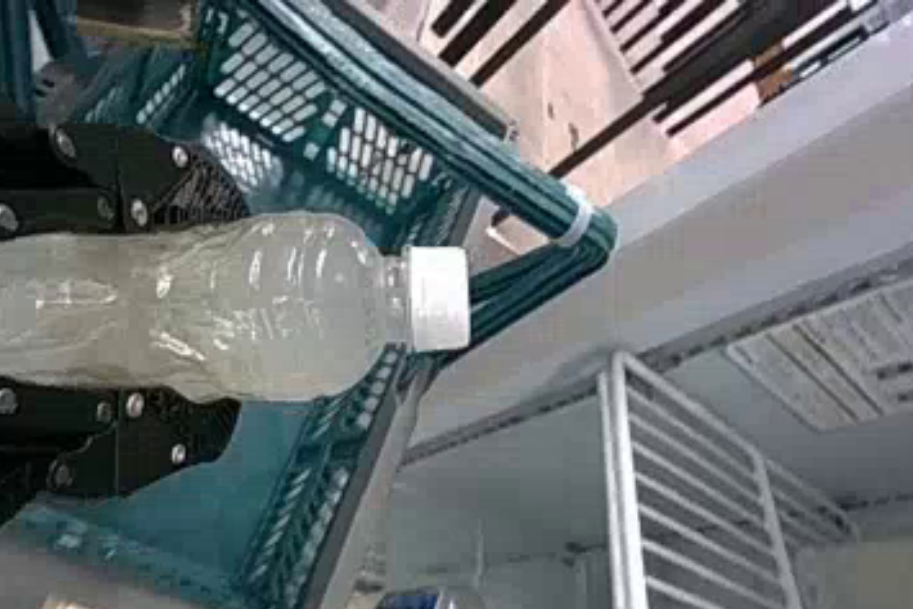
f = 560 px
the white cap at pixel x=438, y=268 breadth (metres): 0.017
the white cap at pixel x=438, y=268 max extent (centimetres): 3.0
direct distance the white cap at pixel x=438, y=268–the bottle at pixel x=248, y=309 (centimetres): 5.4
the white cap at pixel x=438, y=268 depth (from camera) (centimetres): 16.3
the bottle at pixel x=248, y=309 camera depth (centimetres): 14.3
